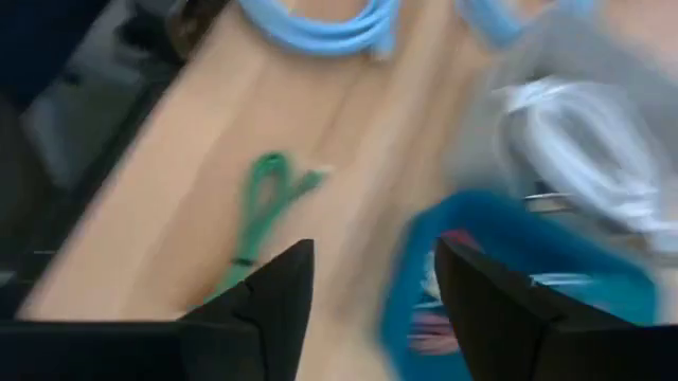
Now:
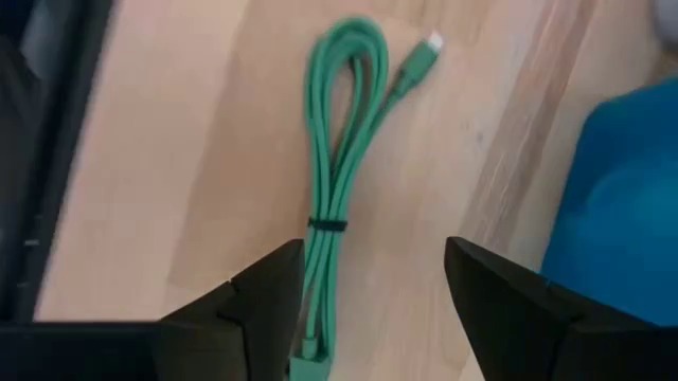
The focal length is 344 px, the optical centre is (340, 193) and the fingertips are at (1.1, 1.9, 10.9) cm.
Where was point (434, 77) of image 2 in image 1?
[322, 186]
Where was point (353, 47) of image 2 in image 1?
[276, 164]
